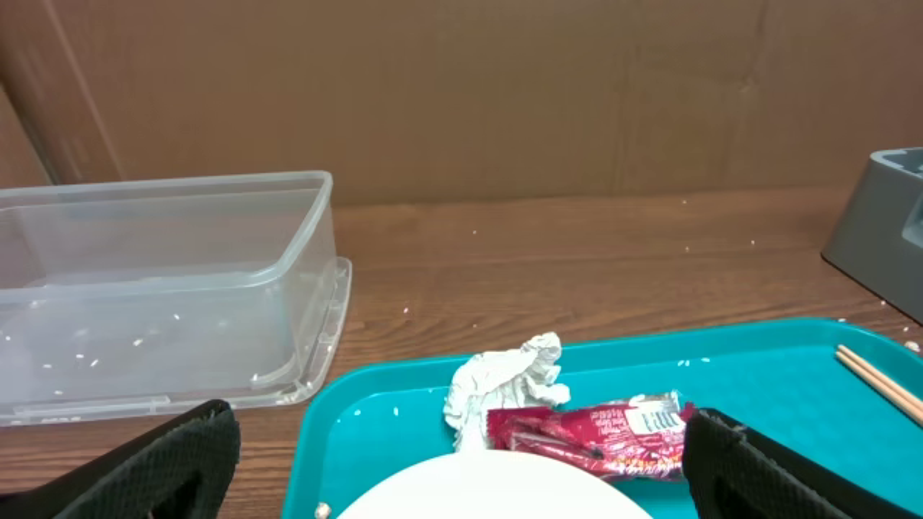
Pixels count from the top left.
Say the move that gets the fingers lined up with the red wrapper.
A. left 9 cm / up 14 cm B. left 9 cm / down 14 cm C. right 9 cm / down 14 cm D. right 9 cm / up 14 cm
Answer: C
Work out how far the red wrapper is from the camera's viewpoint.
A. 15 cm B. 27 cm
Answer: B
